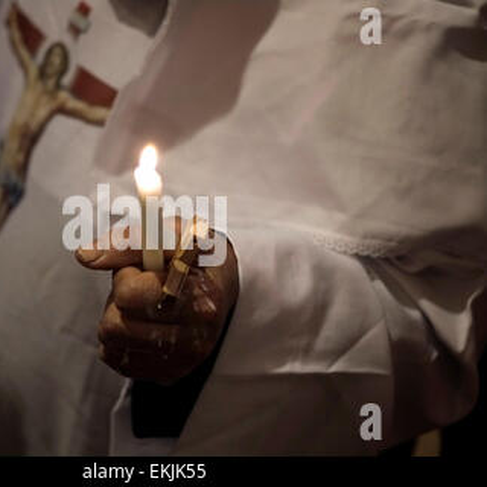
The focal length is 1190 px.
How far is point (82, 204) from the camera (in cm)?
112.8
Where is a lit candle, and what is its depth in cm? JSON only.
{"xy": [151, 190], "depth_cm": 80.8}
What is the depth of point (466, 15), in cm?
100.6
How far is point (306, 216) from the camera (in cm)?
106.2
